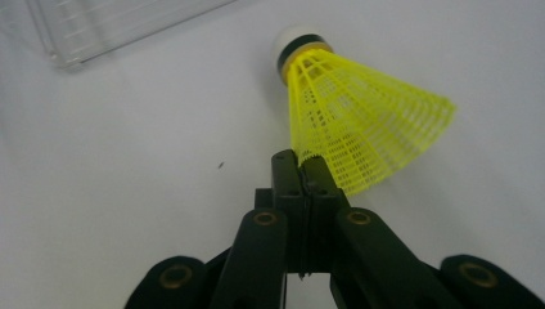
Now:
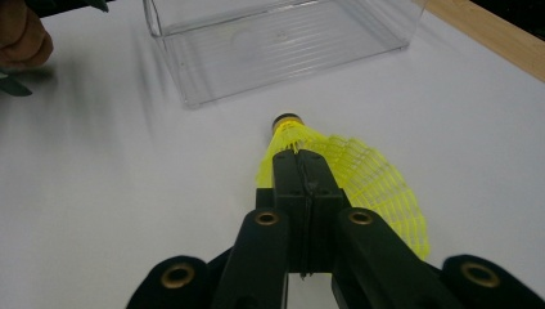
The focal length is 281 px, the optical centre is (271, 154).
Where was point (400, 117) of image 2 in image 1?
[424, 73]
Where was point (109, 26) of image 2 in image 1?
out of view
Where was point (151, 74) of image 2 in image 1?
out of view
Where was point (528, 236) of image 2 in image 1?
out of view
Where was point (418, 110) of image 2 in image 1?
[453, 57]
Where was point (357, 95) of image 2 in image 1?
[357, 31]
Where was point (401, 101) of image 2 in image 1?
[427, 39]
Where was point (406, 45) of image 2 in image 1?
out of view
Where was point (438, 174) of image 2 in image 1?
[475, 177]
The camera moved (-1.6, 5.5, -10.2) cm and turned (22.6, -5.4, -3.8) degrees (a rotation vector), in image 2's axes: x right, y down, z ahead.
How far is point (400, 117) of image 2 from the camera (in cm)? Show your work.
In image 1: (424, 73)
Lens distortion: small
Corrected for the turn = (424, 73) rotated by (-22.6, 5.4, 3.8) degrees = (457, 196)
Parallax in y = 196 - 117 = 79 px
Pixels from centre = 196 - 154 = 42 px
Depth = (focal length × move down - pixels from centre × move ahead) / parallax = (281 × 5.5 - 42 × (-10.2)) / 79 = (1545.5 - (-428.4)) / 79 = 1973.9 / 79 = 25.0 cm
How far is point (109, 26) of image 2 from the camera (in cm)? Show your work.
In image 1: out of view, so can't triangulate
Estimated depth ≈ 36.1 cm
